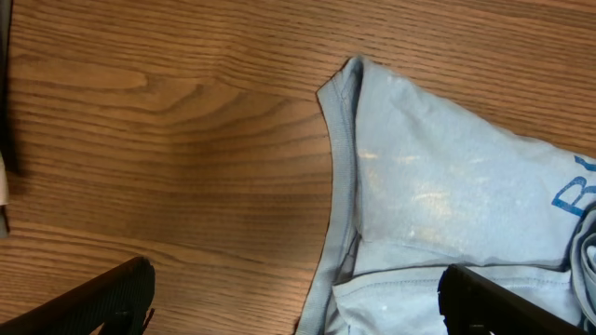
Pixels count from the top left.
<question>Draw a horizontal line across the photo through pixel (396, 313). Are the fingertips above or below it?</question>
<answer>above</answer>
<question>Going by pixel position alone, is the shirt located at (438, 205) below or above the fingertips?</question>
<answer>above</answer>
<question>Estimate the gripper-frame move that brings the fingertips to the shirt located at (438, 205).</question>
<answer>10.0 cm right; 4.7 cm down; 11.3 cm forward</answer>
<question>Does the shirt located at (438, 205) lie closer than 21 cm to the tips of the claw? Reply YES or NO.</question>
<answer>YES</answer>
